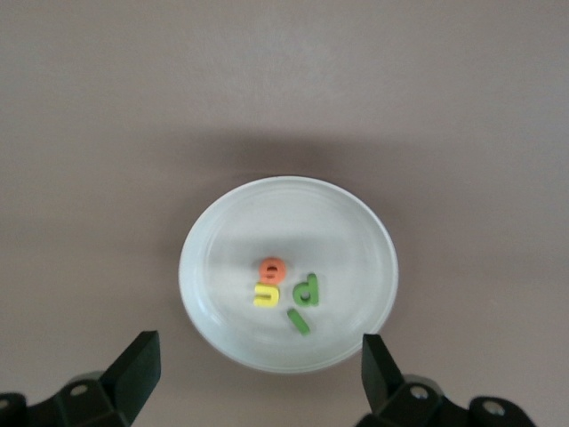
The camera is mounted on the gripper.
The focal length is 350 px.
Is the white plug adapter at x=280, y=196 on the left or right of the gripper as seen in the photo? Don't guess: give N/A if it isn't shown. N/A
